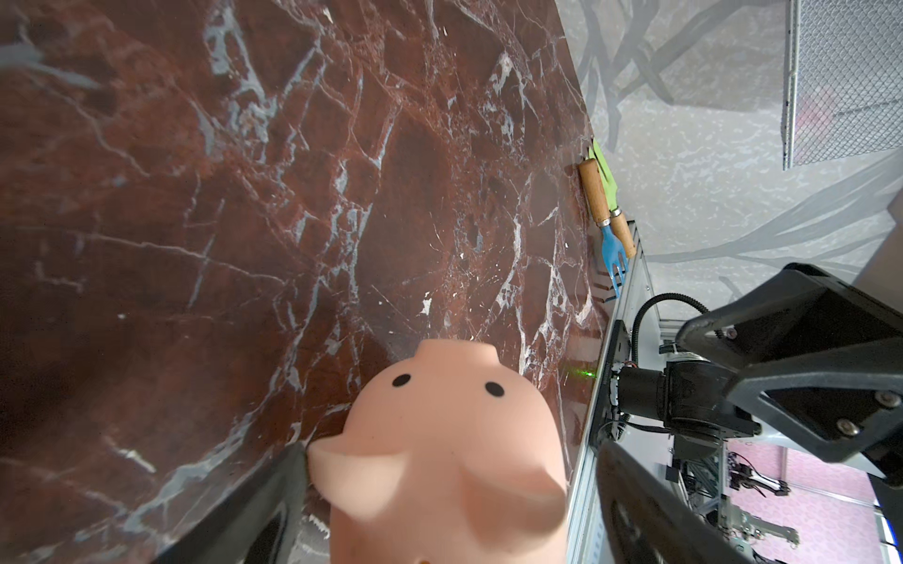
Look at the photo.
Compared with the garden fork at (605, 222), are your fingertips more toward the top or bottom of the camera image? The fingertips are closer to the bottom edge than the garden fork at (605, 222).
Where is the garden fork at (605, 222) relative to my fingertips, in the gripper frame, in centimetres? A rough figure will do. It's 22 centimetres right, 4 centimetres down and 37 centimetres forward.
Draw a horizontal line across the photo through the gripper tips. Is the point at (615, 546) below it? Yes.
